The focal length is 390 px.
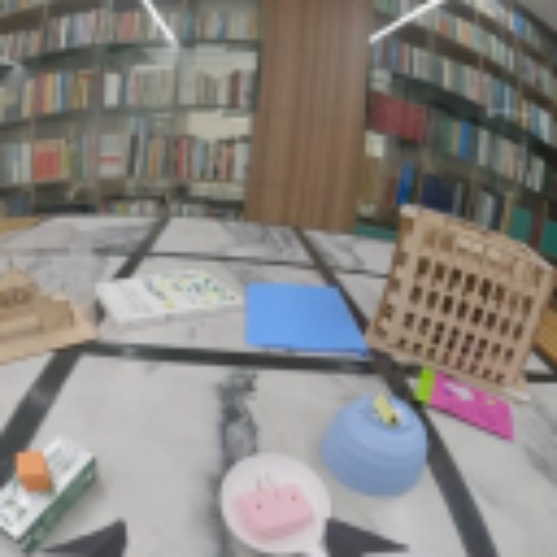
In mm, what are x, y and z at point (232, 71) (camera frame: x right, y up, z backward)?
(-227, 1324, -2135)

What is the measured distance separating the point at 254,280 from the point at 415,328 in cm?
46.4

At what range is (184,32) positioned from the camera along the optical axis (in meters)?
2.011

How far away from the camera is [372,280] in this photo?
1.179 m

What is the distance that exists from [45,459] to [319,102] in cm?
238.9

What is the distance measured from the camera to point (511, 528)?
334mm

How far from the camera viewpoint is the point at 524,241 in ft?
8.904

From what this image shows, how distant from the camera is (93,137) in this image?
7.048 ft

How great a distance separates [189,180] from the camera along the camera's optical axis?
2.318 metres

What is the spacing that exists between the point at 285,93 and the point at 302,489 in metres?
2.304

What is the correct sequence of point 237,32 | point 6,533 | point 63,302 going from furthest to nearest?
point 237,32 → point 63,302 → point 6,533

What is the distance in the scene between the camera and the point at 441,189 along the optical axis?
8.203 feet

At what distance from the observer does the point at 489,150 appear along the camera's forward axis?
241.9 centimetres

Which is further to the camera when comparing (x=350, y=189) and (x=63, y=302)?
(x=350, y=189)

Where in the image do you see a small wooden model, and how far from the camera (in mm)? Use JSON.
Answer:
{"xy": [15, 315], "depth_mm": 542}

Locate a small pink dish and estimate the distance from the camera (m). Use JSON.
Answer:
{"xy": [276, 502], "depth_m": 0.319}

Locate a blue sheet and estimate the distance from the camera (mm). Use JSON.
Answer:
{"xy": [302, 315], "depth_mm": 818}

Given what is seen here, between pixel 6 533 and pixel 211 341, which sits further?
pixel 211 341

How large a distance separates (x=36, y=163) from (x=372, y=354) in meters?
2.471

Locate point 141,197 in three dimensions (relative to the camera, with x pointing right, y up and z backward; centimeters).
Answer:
(-85.8, 54.7, -231.7)
